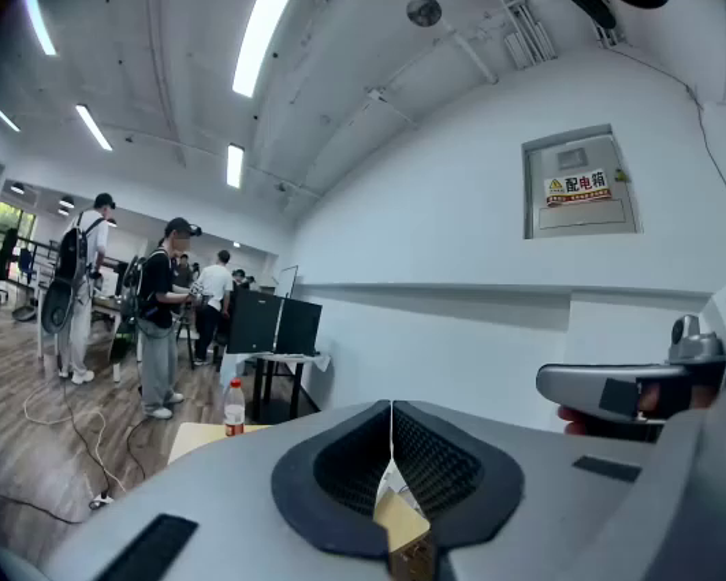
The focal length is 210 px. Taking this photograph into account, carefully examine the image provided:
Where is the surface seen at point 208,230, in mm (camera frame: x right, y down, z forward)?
(-3163, -1228, 3709)

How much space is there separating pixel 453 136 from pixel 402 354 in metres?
1.59

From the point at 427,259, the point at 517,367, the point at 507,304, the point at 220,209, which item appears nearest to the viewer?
the point at 517,367

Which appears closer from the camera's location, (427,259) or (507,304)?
(507,304)

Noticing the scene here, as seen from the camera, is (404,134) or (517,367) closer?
(517,367)

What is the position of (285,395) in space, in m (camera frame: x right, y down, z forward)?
(-0.990, 1.289, 2.340)

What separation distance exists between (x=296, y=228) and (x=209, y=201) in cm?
193.0

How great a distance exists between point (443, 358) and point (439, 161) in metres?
1.30

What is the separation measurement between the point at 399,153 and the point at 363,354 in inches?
72.78

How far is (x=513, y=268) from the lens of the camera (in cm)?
70.6

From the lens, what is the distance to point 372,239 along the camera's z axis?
167.9 centimetres

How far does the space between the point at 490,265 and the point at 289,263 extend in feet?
13.14

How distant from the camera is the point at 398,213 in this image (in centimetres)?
147.9

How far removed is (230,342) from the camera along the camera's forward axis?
4.242ft

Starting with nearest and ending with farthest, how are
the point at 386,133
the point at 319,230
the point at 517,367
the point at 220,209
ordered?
the point at 517,367 → the point at 386,133 → the point at 319,230 → the point at 220,209

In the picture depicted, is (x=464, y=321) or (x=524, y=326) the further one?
(x=464, y=321)

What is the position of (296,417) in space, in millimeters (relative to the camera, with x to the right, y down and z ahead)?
(-725, 1309, 1914)

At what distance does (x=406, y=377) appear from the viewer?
4.040 ft

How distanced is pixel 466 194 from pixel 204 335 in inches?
134.43

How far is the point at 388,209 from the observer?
5.249 feet

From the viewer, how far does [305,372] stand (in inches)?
102.39

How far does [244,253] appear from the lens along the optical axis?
455.4 centimetres

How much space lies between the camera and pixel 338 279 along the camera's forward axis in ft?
6.62
